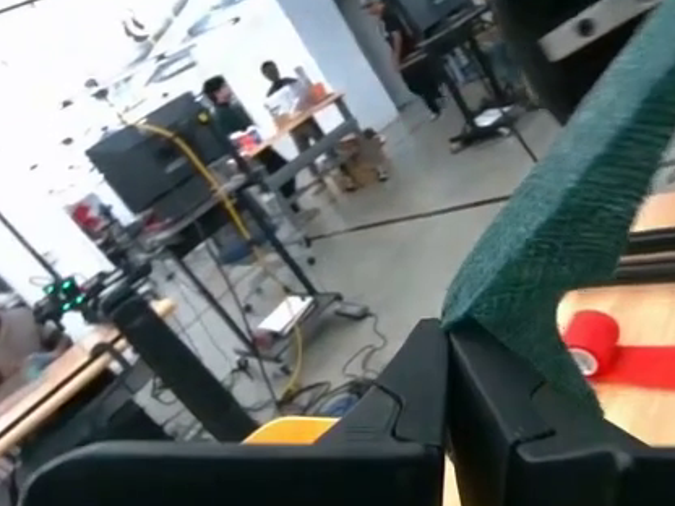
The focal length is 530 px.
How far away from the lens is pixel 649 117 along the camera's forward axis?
3.36 inches

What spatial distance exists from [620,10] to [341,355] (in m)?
2.71

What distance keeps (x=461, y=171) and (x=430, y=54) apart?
98.2cm

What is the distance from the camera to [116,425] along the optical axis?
239.6 centimetres

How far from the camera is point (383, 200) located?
15.895ft

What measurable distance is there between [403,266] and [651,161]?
3.27 m

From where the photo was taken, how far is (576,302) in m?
0.57

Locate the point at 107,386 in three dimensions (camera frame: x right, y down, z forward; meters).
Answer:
(-1.028, 0.607, 2.512)

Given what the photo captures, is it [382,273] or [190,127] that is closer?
[190,127]

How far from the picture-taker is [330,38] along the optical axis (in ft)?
18.46

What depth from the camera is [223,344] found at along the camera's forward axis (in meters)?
3.42

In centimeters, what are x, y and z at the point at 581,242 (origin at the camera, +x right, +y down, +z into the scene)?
(4.6, -0.2, 9.3)

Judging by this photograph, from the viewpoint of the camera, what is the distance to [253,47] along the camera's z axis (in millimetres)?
5218

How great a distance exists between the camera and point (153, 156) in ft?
8.67

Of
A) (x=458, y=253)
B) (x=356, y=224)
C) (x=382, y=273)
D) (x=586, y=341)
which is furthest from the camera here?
(x=356, y=224)

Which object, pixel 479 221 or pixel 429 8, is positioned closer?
pixel 479 221

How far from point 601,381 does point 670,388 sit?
6.3 cm
